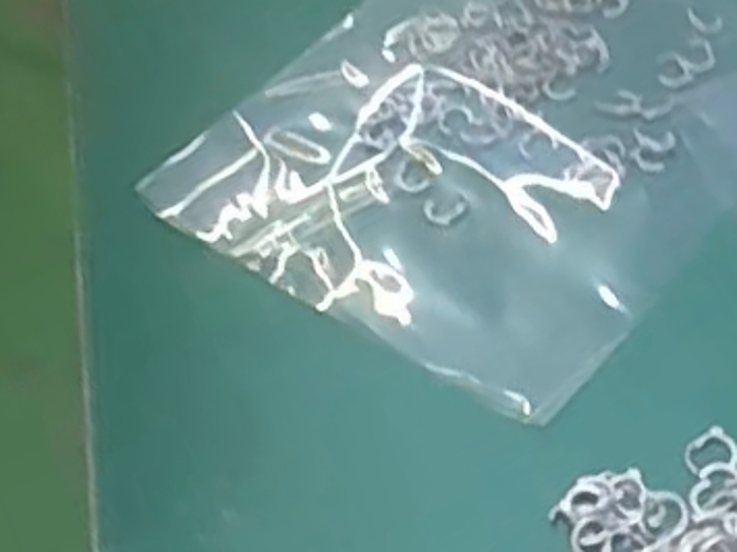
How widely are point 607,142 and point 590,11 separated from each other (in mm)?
99

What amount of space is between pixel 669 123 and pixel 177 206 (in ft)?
0.752

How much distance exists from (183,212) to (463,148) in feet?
0.431

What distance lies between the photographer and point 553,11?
0.599 meters

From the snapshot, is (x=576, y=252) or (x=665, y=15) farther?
(x=665, y=15)

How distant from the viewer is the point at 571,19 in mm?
594

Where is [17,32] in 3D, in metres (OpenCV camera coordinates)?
(-0.525, -0.368, 1.792)

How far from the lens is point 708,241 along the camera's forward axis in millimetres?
485

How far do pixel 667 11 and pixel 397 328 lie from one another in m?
0.239

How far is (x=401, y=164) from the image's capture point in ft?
1.746

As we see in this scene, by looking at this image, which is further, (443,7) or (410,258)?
(443,7)

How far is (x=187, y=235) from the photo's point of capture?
506 mm

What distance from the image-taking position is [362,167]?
530 mm

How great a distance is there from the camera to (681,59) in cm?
56.2

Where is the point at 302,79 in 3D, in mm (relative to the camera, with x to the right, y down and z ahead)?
(-32, -95, 567)

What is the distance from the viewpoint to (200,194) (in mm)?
525

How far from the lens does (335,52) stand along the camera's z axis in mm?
588

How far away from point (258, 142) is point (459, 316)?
13.3 centimetres

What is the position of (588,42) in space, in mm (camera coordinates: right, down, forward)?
(111, -118, 581)

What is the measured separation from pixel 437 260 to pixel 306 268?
0.056 metres
